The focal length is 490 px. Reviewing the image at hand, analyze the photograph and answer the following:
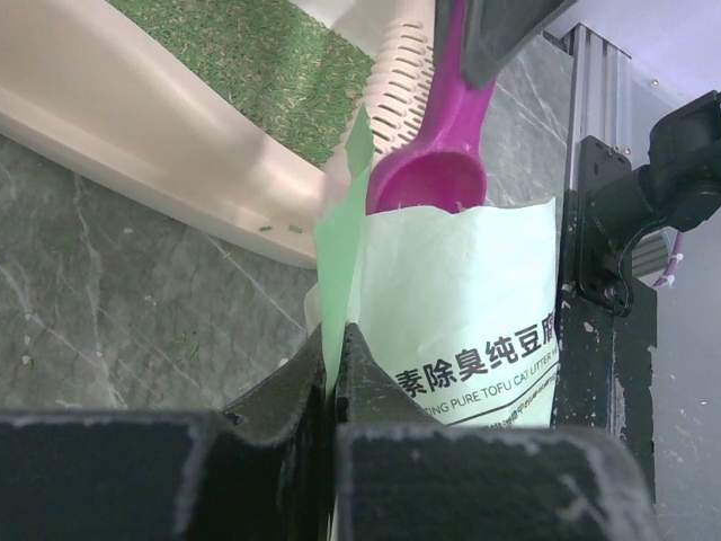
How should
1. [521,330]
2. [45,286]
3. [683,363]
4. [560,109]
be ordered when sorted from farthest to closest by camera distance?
[560,109] → [683,363] → [45,286] → [521,330]

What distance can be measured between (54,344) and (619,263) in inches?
18.85

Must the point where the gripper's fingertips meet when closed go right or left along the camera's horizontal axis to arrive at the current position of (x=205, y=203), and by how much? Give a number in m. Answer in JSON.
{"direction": "left", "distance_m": 0.073}

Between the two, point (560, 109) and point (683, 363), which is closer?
point (683, 363)

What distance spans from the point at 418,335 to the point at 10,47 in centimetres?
21.2

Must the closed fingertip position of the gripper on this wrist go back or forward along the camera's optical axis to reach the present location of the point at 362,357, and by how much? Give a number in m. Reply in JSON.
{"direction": "back", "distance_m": 0.038}

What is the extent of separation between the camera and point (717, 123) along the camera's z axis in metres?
0.385

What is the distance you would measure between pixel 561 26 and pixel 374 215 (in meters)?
0.567

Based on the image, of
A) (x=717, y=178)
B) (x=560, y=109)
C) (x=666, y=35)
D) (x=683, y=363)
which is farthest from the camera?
(x=666, y=35)

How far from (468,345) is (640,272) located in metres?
0.403

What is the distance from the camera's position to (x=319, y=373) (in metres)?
0.101

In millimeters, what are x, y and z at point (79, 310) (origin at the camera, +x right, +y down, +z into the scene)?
(-164, 23, 282)

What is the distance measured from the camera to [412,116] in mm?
321

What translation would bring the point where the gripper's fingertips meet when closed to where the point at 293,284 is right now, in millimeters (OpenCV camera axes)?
(-41, -8, 195)

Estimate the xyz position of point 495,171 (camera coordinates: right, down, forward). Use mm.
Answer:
(130, -95, 470)

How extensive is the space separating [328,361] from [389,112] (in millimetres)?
245

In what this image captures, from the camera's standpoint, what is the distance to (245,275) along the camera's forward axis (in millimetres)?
331

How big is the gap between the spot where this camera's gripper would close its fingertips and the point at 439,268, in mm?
64

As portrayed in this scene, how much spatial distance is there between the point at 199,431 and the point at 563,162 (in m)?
0.552

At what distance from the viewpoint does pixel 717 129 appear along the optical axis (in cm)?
38.3

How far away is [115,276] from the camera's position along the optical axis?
29.7 cm

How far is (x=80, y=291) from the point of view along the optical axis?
0.937 feet

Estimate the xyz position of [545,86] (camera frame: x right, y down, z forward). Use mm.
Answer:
(211, -210, 553)

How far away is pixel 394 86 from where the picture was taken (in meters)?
0.329

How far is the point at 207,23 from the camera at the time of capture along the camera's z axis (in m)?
0.378

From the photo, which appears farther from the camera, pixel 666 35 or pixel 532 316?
pixel 666 35

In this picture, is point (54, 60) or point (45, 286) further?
point (45, 286)
